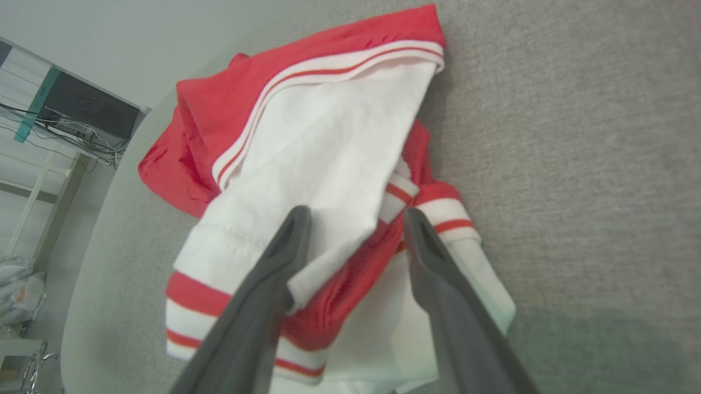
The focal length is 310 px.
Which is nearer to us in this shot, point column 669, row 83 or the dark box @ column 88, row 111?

Point column 669, row 83

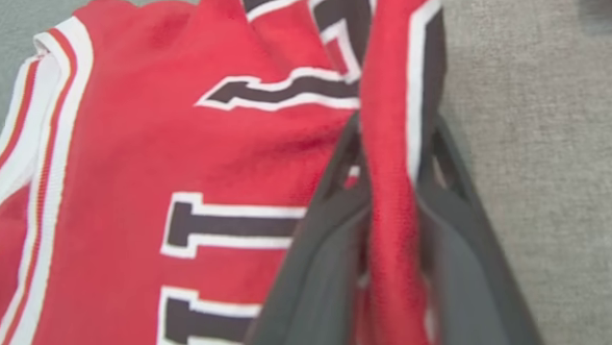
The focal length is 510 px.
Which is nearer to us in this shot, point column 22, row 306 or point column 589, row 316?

Point column 589, row 316

